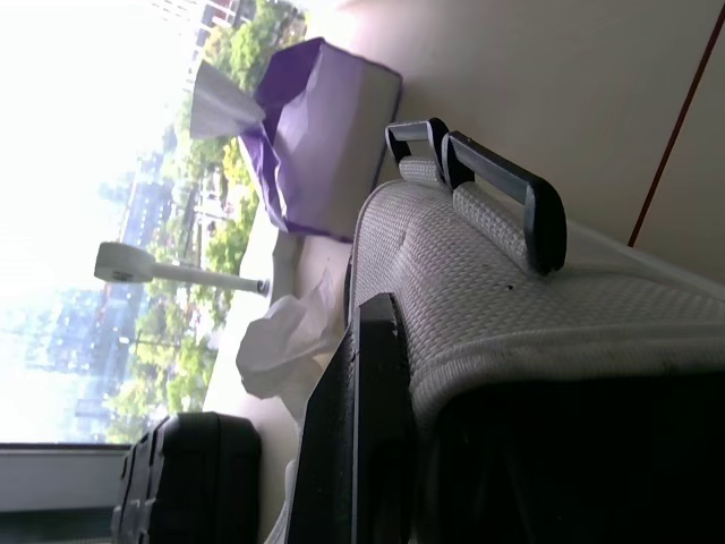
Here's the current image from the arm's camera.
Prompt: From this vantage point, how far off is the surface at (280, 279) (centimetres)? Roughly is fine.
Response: approx. 53cm

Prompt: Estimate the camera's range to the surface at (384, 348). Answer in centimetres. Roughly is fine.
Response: approx. 7cm

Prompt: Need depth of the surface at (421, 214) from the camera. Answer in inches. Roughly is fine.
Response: approx. 4in

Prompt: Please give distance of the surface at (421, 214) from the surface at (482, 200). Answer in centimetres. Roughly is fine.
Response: approx. 2cm

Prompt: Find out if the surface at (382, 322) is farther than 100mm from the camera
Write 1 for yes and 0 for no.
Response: 0

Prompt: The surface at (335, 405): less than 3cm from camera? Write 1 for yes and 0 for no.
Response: 0

